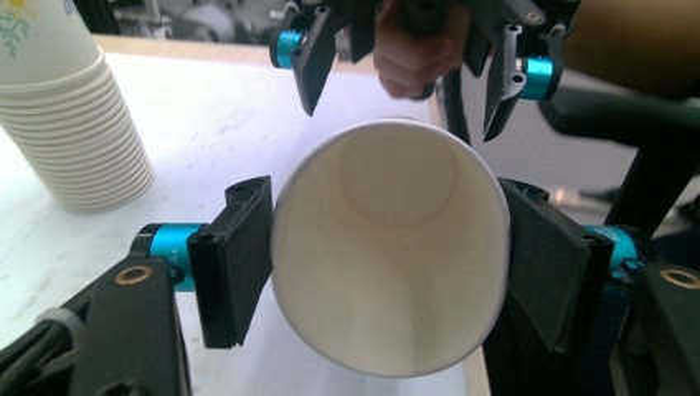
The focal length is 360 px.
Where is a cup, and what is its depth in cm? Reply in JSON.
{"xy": [390, 241], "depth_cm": 14.5}
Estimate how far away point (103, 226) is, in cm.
26.3
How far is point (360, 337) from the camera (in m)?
0.106
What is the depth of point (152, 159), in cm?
32.4
